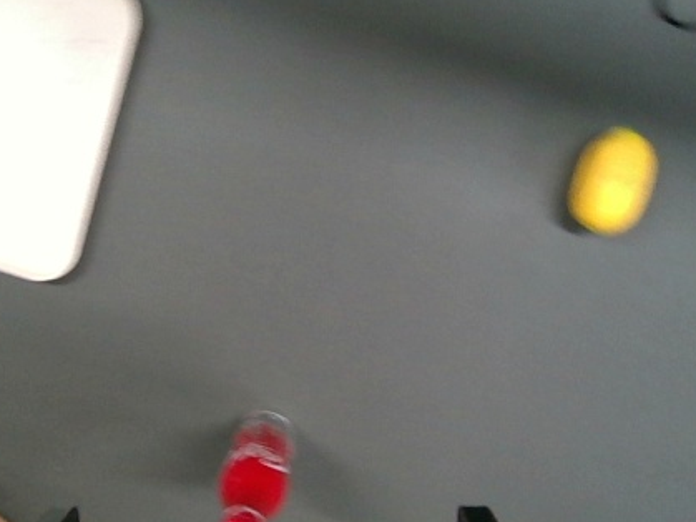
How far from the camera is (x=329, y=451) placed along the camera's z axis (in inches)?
23.81

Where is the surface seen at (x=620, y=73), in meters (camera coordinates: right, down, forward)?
(0.238, -0.163, 0.587)

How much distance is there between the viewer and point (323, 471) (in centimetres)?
60.7

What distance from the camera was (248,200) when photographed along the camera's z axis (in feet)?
1.890

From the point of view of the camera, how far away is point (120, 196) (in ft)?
1.864

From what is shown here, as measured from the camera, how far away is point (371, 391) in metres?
0.601

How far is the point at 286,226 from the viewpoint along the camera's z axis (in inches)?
22.87

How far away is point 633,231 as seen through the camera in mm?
602

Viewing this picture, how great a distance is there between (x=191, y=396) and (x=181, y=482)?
8.8 centimetres

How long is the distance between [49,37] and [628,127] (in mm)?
516

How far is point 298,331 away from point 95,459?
23.4 cm

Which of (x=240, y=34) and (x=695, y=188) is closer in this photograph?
(x=240, y=34)

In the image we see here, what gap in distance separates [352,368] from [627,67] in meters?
0.360

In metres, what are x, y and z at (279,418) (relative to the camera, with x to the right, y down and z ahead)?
(-0.065, 0.149, 0.598)

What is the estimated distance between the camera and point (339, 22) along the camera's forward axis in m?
0.566

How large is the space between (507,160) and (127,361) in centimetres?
39.4

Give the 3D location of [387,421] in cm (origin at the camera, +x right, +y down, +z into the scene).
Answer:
(3.7, 15.3, 60.5)

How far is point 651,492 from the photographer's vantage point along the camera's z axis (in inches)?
24.80

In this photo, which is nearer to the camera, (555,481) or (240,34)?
(240,34)

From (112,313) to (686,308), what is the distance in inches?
21.02
